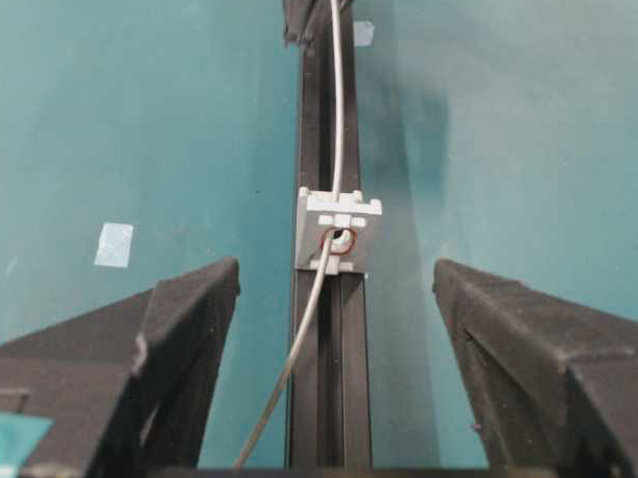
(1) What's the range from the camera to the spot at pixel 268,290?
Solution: around 9.0 inches
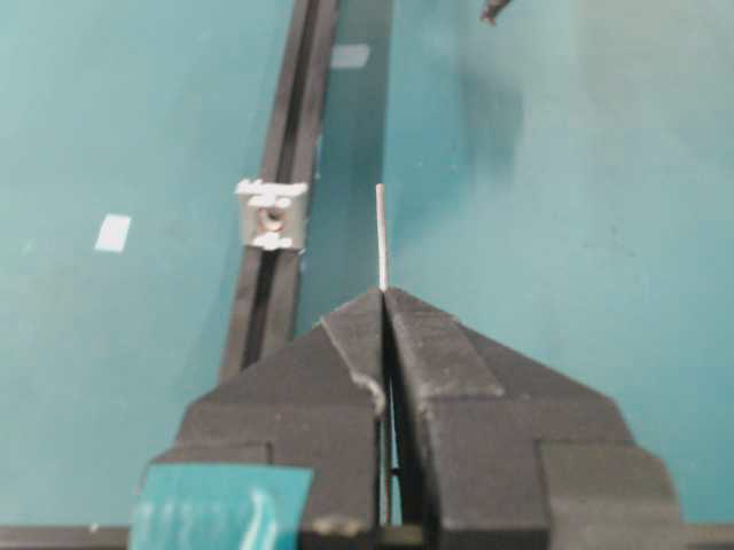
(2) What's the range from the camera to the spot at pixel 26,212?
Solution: around 11.9 inches
